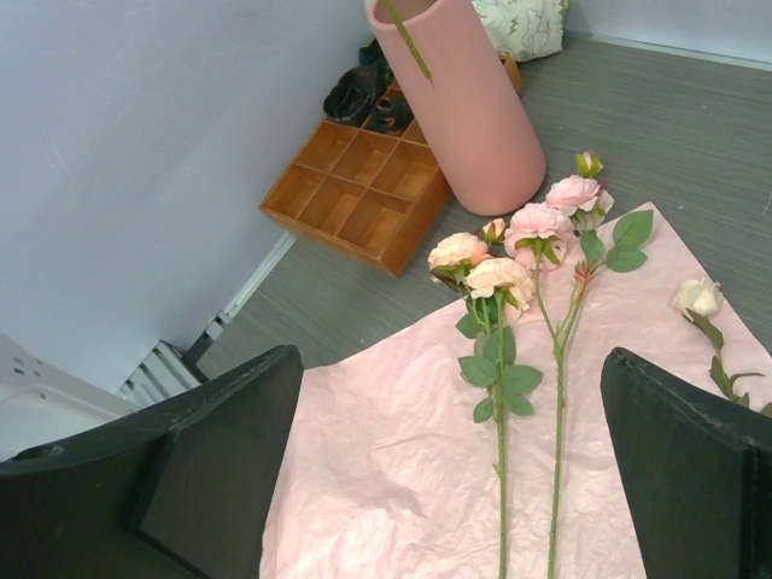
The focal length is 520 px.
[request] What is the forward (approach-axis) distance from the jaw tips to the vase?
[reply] about 39.1 centimetres
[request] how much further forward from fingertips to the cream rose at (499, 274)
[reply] about 29.8 centimetres
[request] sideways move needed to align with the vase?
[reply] right 1.3 centimetres
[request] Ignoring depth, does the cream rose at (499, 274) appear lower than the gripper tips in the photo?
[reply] no
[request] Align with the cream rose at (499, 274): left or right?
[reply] right
